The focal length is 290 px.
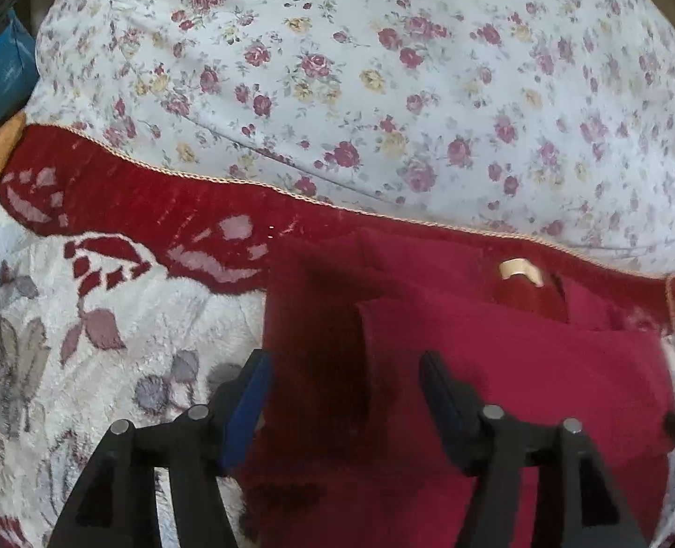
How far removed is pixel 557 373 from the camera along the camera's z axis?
0.147m

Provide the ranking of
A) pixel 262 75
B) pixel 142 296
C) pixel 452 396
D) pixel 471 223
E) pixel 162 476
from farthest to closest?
pixel 471 223, pixel 262 75, pixel 142 296, pixel 162 476, pixel 452 396

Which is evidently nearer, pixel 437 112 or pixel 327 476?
pixel 327 476

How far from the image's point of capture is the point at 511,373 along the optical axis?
149 mm

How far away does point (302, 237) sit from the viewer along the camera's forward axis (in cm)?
23.5

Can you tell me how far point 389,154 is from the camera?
9.75 inches

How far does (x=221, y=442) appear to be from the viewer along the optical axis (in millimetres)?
64

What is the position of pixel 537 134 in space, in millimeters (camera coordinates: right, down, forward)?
(207, -148, 220)

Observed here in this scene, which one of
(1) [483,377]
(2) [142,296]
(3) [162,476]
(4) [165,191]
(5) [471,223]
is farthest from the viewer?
(5) [471,223]

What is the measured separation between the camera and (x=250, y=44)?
0.688 ft

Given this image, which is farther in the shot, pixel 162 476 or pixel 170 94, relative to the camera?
pixel 170 94

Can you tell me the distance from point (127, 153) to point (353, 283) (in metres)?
0.304

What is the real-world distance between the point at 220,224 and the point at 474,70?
274mm

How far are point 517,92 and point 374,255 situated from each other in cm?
23.2

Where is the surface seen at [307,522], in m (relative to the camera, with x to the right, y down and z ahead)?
(-0.015, 0.113, 0.094)

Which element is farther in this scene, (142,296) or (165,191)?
(165,191)

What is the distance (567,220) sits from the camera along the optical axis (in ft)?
0.844

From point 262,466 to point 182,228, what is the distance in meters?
0.205

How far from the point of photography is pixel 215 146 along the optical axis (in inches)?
9.93

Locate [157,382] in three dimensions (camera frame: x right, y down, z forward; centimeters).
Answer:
(-10.2, 6.0, 13.0)

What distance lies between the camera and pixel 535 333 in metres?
0.171

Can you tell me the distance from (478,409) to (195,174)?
1.031 feet

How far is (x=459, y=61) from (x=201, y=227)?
28.4 cm
